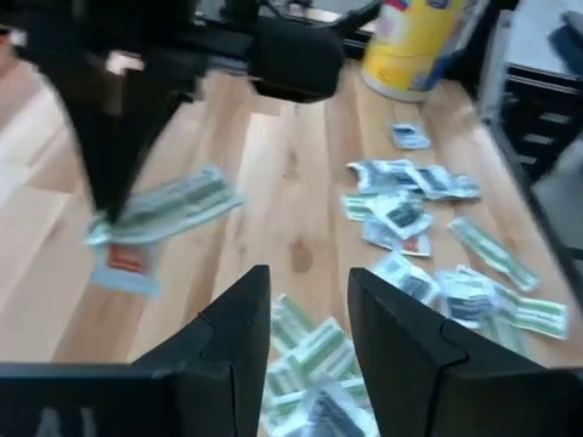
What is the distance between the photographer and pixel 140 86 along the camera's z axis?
160 millimetres

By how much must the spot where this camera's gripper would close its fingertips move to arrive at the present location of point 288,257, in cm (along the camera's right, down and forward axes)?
(-0.9, 1.2, 21.0)

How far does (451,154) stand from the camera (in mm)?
475

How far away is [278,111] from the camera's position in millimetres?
468

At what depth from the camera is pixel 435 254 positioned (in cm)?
35.4

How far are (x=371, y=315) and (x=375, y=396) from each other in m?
0.018

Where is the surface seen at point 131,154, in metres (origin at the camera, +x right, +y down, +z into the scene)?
(-0.072, -0.029, 0.174)

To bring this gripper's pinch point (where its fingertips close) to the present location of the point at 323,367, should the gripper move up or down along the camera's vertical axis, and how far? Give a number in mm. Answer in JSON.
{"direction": "down", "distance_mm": 78}

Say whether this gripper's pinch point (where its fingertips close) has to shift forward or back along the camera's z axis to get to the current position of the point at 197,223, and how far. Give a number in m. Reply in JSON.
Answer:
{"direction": "forward", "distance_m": 0.096}

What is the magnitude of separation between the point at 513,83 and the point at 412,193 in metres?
0.369

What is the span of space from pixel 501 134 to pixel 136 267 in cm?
51.6

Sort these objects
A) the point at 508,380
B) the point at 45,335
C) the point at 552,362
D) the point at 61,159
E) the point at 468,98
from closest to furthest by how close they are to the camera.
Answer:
the point at 508,380
the point at 45,335
the point at 552,362
the point at 61,159
the point at 468,98

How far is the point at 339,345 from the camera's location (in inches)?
10.75

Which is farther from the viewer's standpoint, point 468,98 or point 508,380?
point 468,98

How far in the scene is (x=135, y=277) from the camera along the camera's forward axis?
17.8cm

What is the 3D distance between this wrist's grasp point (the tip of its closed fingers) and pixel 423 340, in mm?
45

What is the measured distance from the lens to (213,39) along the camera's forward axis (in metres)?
0.167

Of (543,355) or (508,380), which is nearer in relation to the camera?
(508,380)

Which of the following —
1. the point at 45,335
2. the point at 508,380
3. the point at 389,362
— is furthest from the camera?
the point at 45,335

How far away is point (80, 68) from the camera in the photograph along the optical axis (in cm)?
15.2

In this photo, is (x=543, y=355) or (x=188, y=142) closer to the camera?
(x=543, y=355)

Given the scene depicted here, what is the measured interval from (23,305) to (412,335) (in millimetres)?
268

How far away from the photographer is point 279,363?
25.5 centimetres

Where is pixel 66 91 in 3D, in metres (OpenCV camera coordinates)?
(-0.093, -0.053, 0.159)

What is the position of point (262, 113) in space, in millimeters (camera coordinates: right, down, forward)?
(-34, -122, 457)

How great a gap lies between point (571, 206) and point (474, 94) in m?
1.748

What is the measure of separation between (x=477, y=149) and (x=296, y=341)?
365 mm
